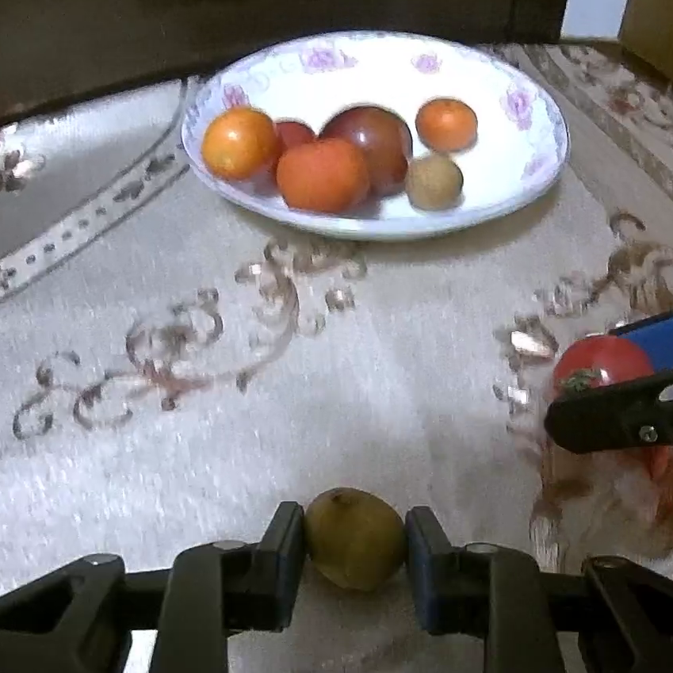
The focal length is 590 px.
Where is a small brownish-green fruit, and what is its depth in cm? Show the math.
Position in the image: (357, 544)
Edge pixels: (311, 502), (393, 572)
Size in the image = √((393 − 311)² + (572 − 502)²) = 108 px
True size ≈ 2.7 cm
Distance from the camera = focal length × true size ÷ size in the image = 590 × 2.7 ÷ 108 = 14.8 cm
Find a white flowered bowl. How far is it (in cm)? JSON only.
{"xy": [303, 79], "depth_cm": 29.6}
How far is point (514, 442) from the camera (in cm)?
18.9
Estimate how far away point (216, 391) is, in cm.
19.9
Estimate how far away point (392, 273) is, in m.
0.233
